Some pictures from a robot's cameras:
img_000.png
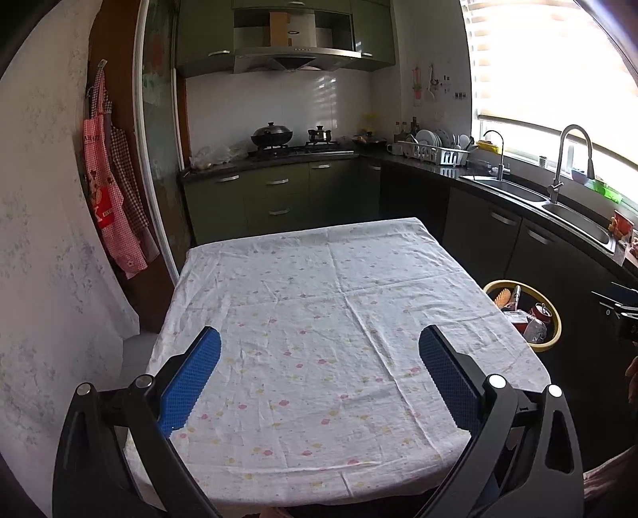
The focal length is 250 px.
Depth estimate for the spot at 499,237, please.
0.77 meters.
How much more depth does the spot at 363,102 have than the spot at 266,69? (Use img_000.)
About 0.38 meters.
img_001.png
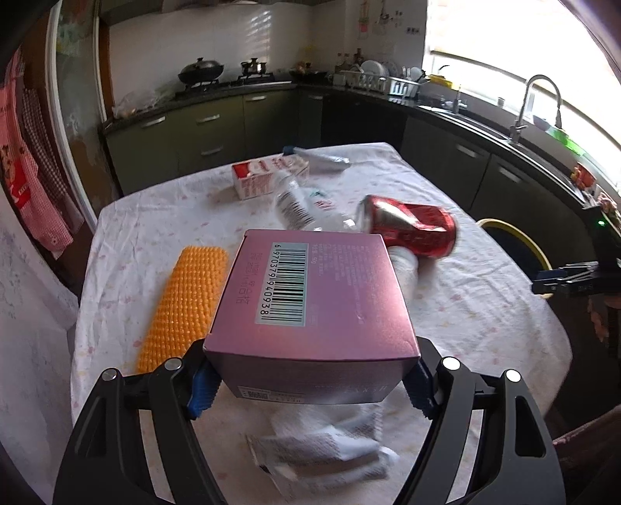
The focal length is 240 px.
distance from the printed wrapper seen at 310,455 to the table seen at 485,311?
My estimate is 0.23 meters.
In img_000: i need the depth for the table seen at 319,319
The camera is 0.37 meters from the table seen at 319,319.
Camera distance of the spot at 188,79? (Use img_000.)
Maybe 1.39 meters.
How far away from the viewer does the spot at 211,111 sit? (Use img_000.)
Estimated at 1.60 meters.
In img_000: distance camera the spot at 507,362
The camera is 0.25 meters from the spot at 507,362.
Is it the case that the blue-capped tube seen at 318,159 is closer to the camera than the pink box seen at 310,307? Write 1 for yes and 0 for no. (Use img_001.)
0
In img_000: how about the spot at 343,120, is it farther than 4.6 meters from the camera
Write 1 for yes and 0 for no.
0
